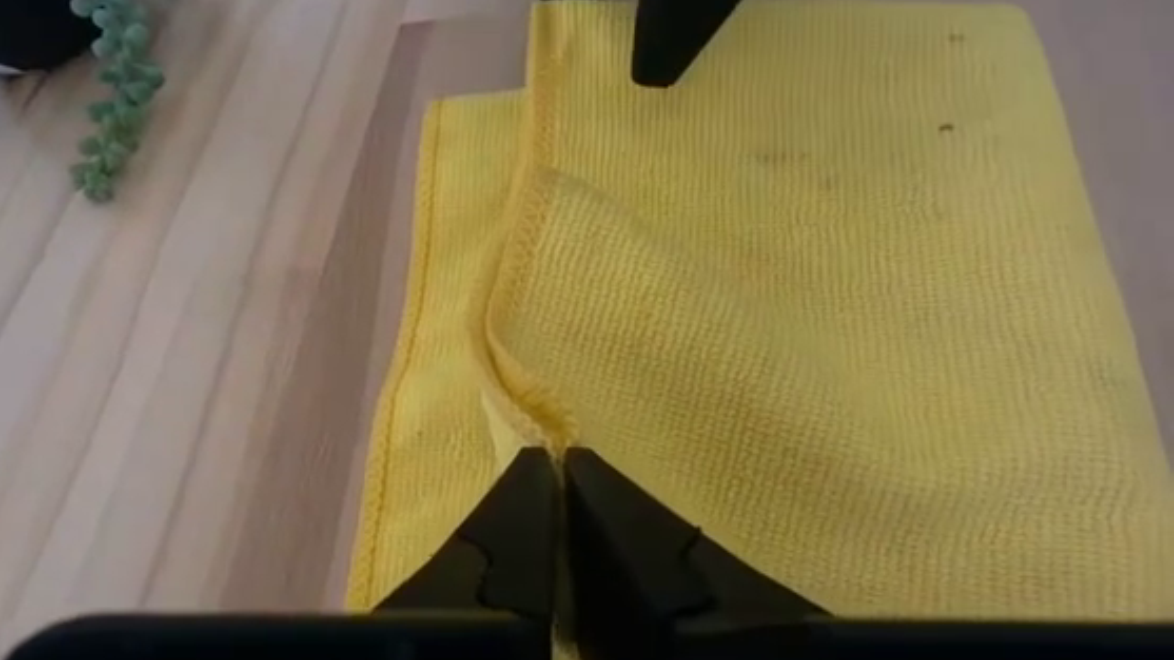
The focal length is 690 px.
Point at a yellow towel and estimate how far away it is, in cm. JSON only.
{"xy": [764, 285], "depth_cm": 16.1}
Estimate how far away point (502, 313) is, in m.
0.158
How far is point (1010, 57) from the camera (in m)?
0.182
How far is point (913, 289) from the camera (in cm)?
15.8
